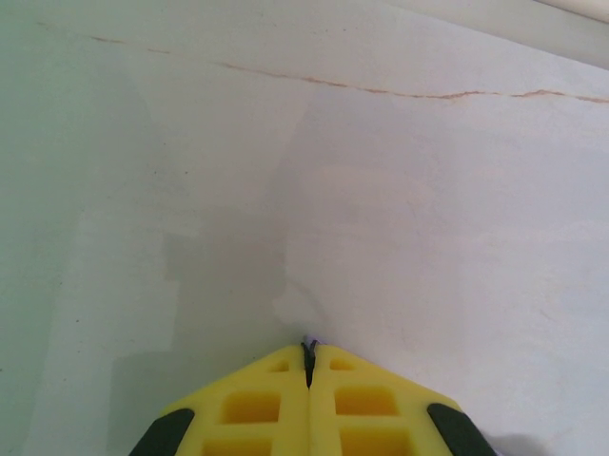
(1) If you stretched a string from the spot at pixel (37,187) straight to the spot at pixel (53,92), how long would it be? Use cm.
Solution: Estimated: 2.3 cm.
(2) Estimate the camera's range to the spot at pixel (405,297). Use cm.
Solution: 10.3 cm.
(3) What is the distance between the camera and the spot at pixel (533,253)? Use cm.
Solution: It's roughly 11.2 cm from the lens.
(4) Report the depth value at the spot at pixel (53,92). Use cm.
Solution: The depth is 8.8 cm.
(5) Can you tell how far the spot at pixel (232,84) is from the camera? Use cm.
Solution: 9.7 cm, roughly.
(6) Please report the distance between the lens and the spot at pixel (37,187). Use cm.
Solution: 8.6 cm, roughly.
